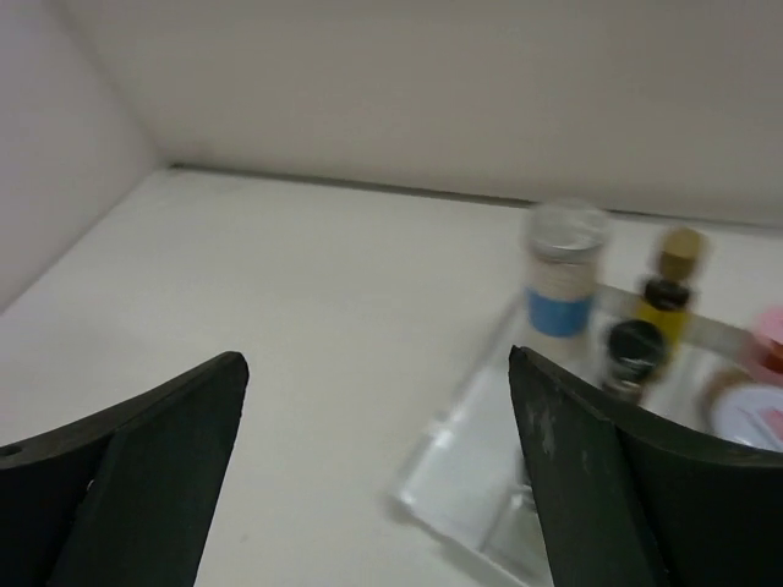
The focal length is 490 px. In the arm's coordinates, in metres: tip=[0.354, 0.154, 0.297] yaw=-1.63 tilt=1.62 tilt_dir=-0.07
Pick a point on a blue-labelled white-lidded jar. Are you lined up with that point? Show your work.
Blue-labelled white-lidded jar: pixel (567, 231)
Spot straight below the gripper: (470, 576)
Gap right in the image ≈ 0.102 m
Gap up in the image ≈ 0.171 m
Image right, in the arm's axes = (cos(yaw), sin(yaw)) = (cos(-1.63), sin(-1.63)) = (-0.059, -0.998)
Image up, in the arm's axes = (-sin(yaw), cos(yaw)) = (0.998, -0.059)
Move = gap right * image right + gap up * image up = 0.102 * (-0.059, -0.998) + 0.171 * (0.998, -0.059) = (0.165, -0.112) m
New position = tip + move = (0.354, 0.154) + (0.165, -0.112) = (0.519, 0.042) m
Length of the move = sqrt(0.165^2 + (-0.112)^2) = 0.199 m
Lined up (within 0.02 m)? 0.199 >= 0.02, so no
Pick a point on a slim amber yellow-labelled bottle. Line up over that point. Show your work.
Slim amber yellow-labelled bottle: pixel (667, 294)
Spot straight below the gripper: (470, 576)
Gap right in the image ≈ 0.163 m
Gap up in the image ≈ 0.139 m
Image right, in the arm's axes = (cos(yaw), sin(yaw)) = (cos(-1.63), sin(-1.63)) = (-0.059, -0.998)
Image up, in the arm's axes = (-sin(yaw), cos(yaw)) = (0.998, -0.059)
Move = gap right * image right + gap up * image up = 0.163 * (-0.059, -0.998) + 0.139 * (0.998, -0.059) = (0.129, -0.171) m
New position = tip + move = (0.354, 0.154) + (0.129, -0.171) = (0.483, -0.017) m
Length of the move = sqrt(0.129^2 + (-0.171)^2) = 0.214 m
Lined up before the move (within 0.02 m)? 0.214 >= 0.02, so no
